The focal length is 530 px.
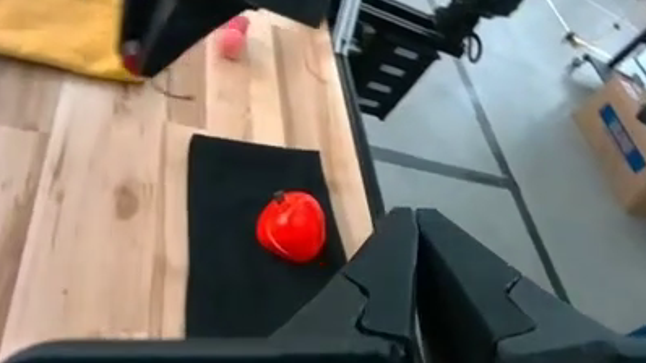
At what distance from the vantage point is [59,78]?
497mm

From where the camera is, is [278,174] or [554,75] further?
[554,75]

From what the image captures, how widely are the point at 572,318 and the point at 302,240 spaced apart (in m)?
0.409

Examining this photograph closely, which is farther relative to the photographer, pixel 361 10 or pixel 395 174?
pixel 395 174

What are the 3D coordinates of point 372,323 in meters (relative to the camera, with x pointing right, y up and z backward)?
(0.006, -0.016, -0.061)

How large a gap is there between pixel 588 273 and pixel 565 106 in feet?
4.630

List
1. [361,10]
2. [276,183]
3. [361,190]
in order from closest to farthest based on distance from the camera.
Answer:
[276,183], [361,190], [361,10]

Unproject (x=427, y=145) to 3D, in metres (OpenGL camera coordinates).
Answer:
(0.461, 0.161, -2.268)

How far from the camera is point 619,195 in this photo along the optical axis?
2.863m

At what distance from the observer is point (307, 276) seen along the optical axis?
48.3 cm

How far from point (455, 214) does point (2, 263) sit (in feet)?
6.088

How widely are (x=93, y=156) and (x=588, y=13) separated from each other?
16.282 feet

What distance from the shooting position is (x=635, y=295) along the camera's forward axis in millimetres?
2384

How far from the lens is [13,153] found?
17.22 inches

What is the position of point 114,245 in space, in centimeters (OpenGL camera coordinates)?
(-16.1, -4.9, -43.3)

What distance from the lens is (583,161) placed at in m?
2.941

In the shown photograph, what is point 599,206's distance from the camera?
2723 millimetres

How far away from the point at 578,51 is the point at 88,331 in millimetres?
4434

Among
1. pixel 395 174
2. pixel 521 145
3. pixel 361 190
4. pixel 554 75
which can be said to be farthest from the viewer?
pixel 554 75

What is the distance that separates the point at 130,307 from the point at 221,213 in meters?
0.112

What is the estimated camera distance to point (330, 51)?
2.427 ft

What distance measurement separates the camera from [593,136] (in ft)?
10.150

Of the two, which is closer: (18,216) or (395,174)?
(18,216)
